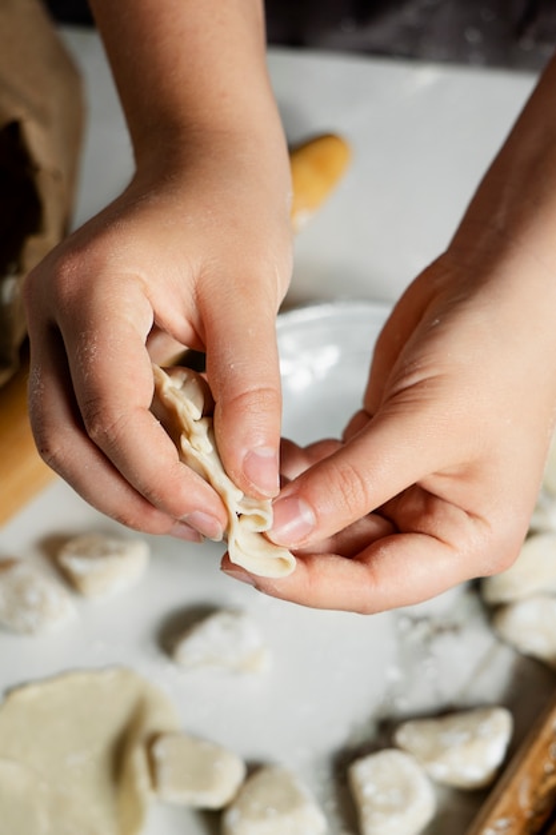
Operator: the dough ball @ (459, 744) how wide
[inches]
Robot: 1 inch.
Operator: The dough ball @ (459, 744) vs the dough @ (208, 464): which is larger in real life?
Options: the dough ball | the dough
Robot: the dough
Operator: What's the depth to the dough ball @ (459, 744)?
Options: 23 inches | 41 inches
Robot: 23 inches
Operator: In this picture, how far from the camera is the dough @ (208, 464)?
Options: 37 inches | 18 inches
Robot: 18 inches
